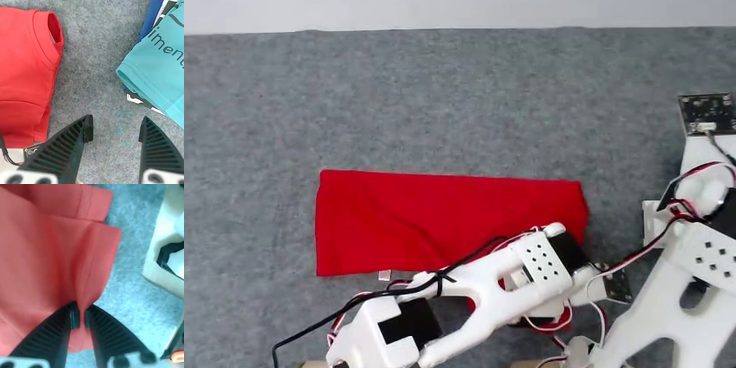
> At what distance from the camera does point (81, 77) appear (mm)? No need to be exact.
265
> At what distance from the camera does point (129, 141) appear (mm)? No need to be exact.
284
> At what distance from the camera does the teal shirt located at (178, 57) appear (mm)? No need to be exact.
216
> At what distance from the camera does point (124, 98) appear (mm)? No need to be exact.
275
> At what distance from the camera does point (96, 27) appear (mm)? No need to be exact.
257
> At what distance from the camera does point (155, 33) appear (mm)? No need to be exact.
214
